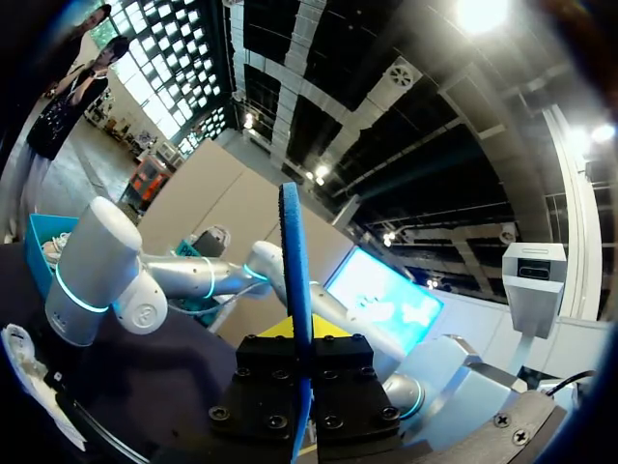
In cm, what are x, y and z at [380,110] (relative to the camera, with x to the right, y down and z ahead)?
(159.2, -273.3, 362.0)

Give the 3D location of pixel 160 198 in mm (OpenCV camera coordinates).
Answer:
(-1871, -486, 2088)

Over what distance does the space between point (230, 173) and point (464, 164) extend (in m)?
4.775

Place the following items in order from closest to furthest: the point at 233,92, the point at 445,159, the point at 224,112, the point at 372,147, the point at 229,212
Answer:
the point at 229,212 < the point at 445,159 < the point at 372,147 < the point at 233,92 < the point at 224,112

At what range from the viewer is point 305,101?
487.3 cm

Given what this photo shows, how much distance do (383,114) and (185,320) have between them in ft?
17.075

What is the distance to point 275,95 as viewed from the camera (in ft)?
17.137

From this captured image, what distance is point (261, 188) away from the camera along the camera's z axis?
89.30 inches

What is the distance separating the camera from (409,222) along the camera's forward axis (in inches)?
257.83

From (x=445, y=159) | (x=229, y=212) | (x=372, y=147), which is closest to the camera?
(x=229, y=212)

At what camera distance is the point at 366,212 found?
772.6 cm

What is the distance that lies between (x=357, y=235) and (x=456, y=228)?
4.124 m

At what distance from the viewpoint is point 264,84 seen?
4.984 metres

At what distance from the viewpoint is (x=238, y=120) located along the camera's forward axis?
729.4 cm

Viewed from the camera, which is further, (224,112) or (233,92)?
(224,112)

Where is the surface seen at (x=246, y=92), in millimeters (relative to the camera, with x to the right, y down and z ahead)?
(-2104, -4996, 5561)

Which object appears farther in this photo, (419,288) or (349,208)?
(349,208)

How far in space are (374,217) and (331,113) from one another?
450.3 cm

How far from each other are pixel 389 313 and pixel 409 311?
7.27 inches

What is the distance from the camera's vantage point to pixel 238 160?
7.585 ft

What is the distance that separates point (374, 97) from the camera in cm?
342.2

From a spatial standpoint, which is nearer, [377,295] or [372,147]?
[377,295]

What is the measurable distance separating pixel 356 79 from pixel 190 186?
13.009 feet
